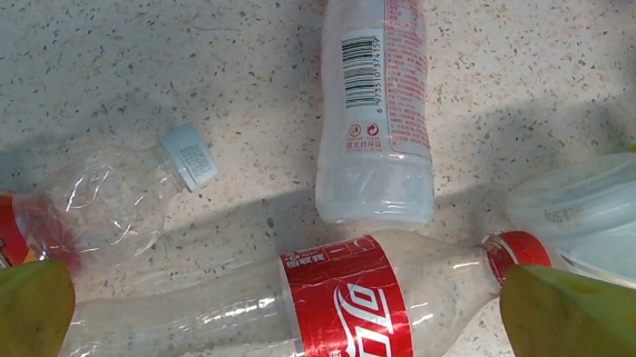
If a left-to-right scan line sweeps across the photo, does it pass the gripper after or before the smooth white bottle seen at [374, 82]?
Before

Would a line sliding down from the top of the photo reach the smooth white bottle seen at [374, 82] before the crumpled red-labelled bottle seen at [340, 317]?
Yes

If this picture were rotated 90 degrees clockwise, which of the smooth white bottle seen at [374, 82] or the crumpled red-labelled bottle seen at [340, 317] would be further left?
The crumpled red-labelled bottle

